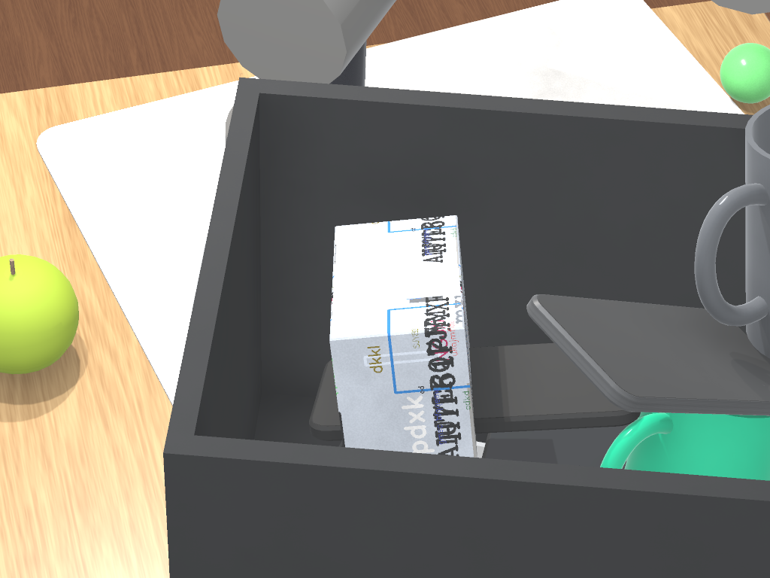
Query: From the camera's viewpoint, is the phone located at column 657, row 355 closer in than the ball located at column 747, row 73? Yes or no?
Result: yes
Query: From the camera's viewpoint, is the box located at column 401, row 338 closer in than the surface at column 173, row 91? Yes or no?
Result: yes
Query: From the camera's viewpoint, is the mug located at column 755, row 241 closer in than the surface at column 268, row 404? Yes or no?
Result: yes
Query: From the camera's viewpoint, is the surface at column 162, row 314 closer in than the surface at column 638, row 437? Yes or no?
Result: no
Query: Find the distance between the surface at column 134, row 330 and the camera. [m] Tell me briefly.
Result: I'd estimate 1.32 metres.
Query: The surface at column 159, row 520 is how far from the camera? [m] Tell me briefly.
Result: Depth: 1.22 metres.
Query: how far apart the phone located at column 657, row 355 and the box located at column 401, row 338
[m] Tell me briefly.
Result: It comes to 0.12 metres.
